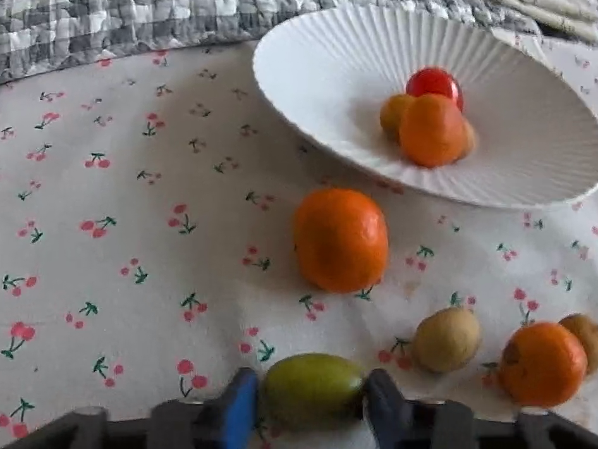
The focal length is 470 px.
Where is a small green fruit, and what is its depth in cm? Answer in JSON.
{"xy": [315, 389], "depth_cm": 14.8}
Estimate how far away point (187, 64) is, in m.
0.294
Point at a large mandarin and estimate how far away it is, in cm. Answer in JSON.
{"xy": [340, 239], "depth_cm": 17.7}
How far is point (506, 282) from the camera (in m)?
0.213
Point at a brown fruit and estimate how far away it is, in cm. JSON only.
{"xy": [447, 339], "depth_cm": 17.1}
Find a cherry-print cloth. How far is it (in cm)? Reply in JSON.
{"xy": [4, 236], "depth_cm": 19.6}
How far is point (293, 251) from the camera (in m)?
0.208
